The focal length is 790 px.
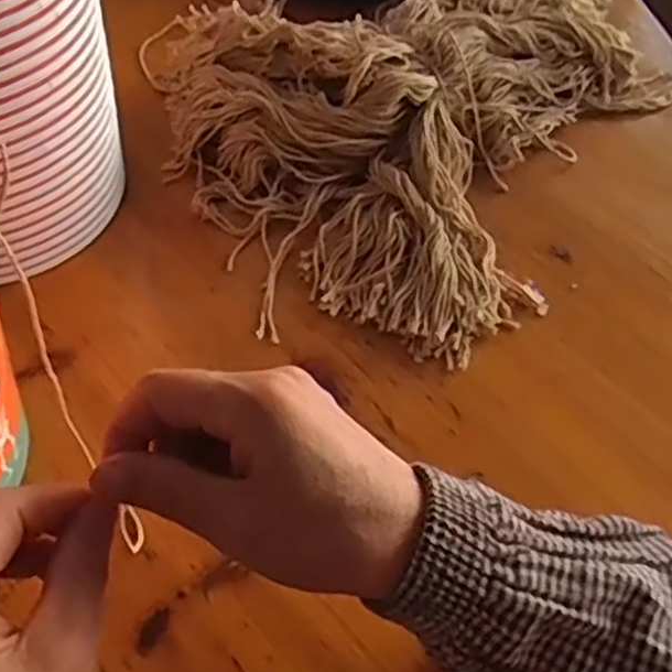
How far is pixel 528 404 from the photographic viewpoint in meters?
0.43

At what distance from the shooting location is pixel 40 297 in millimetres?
438

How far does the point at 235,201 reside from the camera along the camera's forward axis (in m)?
0.48

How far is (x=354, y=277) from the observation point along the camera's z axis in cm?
45.9

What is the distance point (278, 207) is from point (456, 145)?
12.0 cm

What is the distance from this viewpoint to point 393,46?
0.49 meters

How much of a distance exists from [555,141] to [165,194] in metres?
0.27

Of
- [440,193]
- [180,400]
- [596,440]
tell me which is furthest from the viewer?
[440,193]

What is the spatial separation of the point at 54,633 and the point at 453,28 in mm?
437

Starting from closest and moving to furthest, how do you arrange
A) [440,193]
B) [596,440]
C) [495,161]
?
[596,440] < [440,193] < [495,161]

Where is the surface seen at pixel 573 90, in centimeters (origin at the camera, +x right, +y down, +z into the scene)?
(17.1, -17.6, 56.3)

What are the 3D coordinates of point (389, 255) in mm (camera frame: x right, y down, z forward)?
(31, -48, 460)

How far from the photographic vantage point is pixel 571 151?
0.54m

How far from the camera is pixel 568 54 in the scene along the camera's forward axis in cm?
55.3

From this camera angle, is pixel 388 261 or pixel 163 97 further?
pixel 163 97

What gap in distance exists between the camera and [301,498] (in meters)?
0.25

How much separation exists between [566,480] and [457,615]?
158 mm

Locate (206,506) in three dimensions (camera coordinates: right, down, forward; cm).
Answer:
(-4.3, 5.6, 25.9)

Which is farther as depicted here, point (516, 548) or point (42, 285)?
point (42, 285)

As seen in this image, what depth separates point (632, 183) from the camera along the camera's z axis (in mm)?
537

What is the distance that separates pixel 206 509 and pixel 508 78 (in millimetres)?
388

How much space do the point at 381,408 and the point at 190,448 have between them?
15.5cm

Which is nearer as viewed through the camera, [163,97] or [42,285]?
[42,285]
